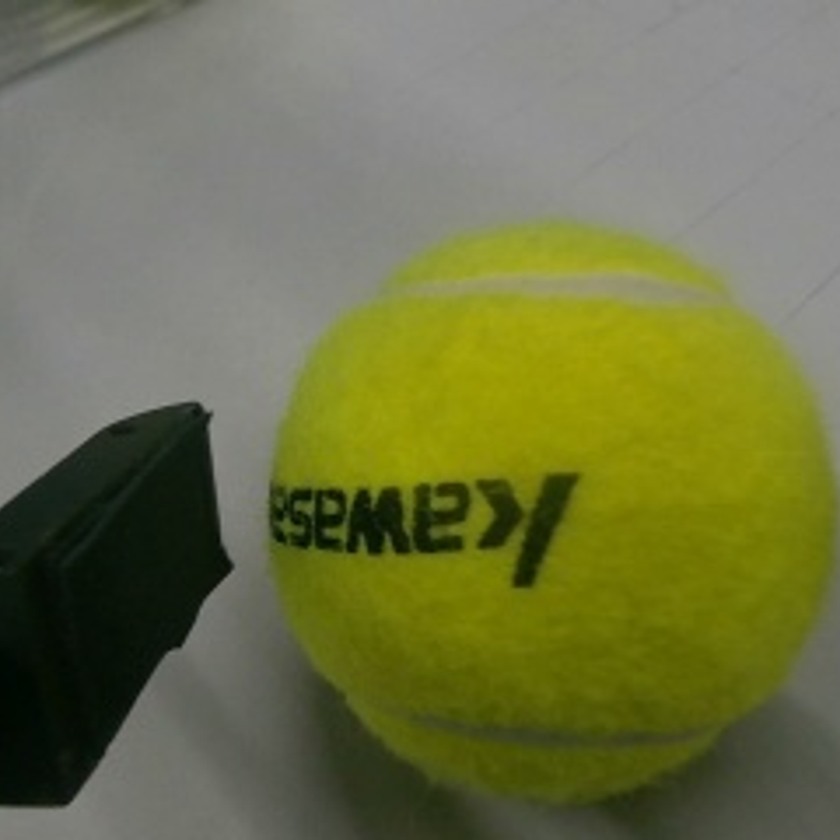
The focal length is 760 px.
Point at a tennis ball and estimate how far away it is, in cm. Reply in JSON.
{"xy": [554, 491], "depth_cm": 6.6}
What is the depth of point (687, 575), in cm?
6.7
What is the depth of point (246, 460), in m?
0.139
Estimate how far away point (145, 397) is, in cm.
14.7
